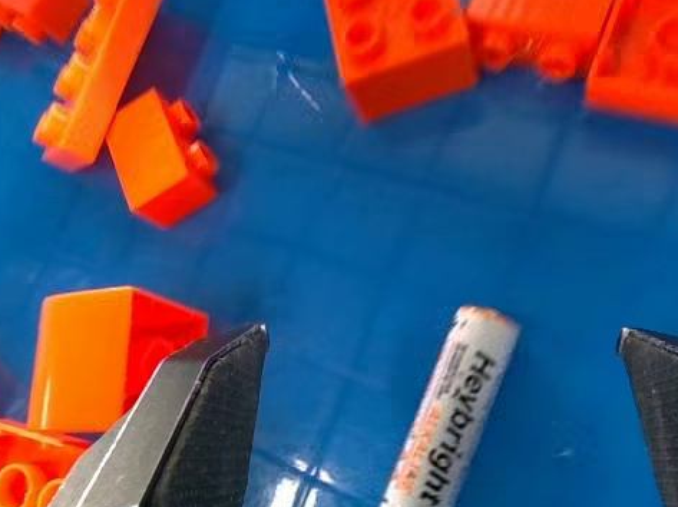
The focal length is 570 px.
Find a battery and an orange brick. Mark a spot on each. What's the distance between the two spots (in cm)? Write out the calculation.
Battery: at (420, 496), depth ~ 11.9 cm
Orange brick: at (112, 35), depth ~ 17.4 cm
Offset in the image plane ~ 15.3 cm
Depth offset = 17.4 - 11.9 = 5.5 cm
Straight-line distance = sqrt(offset in the image plane**2 + depth offset**2) = sqrt(15.3**2 + 5.5**2) = 16.3 cm
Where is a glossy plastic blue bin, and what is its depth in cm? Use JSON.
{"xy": [347, 235], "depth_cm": 14.7}
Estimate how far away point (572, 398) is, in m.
0.122
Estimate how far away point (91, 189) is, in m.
0.181
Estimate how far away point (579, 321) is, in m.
0.125
